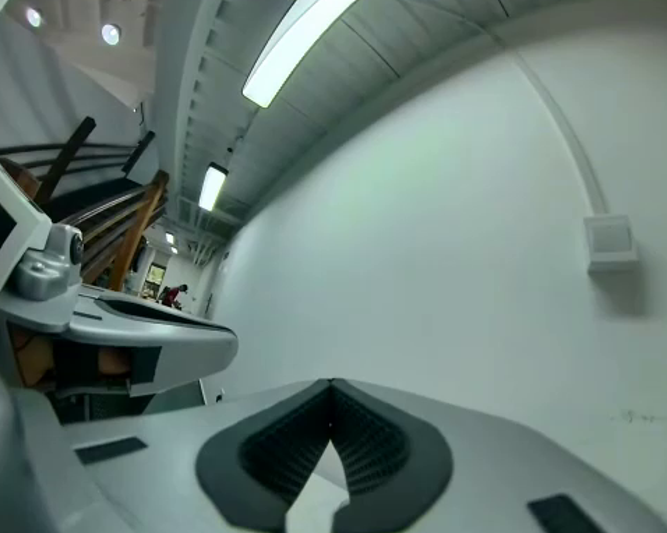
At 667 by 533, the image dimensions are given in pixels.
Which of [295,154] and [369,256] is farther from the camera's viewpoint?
[295,154]

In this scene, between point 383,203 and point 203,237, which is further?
point 203,237

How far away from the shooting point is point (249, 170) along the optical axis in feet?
7.09

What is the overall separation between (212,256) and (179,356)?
13.536 feet

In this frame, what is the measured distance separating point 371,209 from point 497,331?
55.8 centimetres

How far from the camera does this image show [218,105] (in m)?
1.39

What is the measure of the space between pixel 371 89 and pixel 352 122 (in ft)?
0.83

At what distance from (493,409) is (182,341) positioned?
1.492 ft

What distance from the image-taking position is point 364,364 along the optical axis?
529 mm

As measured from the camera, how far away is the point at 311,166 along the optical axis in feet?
4.82

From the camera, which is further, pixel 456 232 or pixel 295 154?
pixel 295 154

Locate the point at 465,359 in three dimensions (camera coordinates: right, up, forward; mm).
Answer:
(257, -179, 351)

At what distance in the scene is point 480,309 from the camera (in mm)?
364

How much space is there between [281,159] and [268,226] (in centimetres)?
74.9

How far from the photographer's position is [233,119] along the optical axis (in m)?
1.53

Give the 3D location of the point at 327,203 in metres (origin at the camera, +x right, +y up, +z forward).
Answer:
(-0.031, 0.322, 1.044)

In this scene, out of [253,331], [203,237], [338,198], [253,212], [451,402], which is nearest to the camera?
[451,402]

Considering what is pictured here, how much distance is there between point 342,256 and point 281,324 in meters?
0.46

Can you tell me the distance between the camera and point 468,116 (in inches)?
20.95

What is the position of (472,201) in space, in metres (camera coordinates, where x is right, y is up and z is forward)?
(0.339, 0.160, 0.453)

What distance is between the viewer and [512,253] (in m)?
0.35

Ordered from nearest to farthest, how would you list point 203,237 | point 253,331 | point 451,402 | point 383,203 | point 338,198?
1. point 451,402
2. point 383,203
3. point 338,198
4. point 253,331
5. point 203,237

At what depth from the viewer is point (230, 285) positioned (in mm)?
2058
